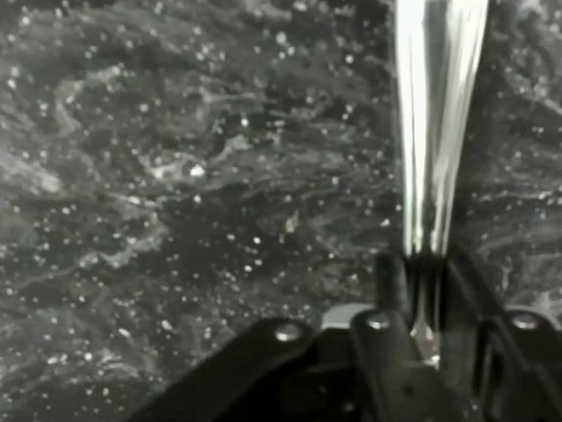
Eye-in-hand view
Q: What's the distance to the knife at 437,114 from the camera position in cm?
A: 15.5
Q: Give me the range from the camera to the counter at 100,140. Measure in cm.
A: 16.1
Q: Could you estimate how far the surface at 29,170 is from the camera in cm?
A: 16.3
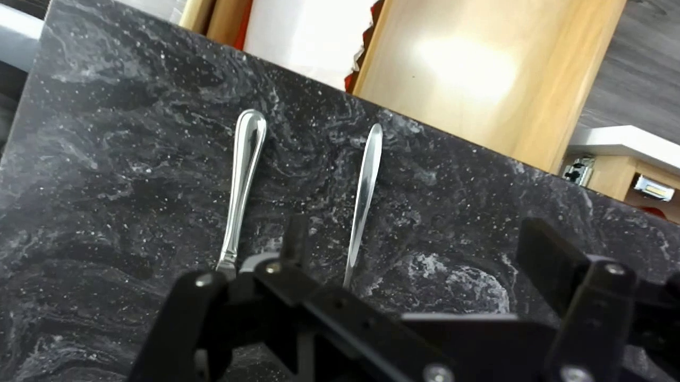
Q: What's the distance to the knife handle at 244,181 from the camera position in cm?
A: 28.2
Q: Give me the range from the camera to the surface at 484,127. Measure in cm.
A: 45.6
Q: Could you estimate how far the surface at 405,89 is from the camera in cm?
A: 44.5
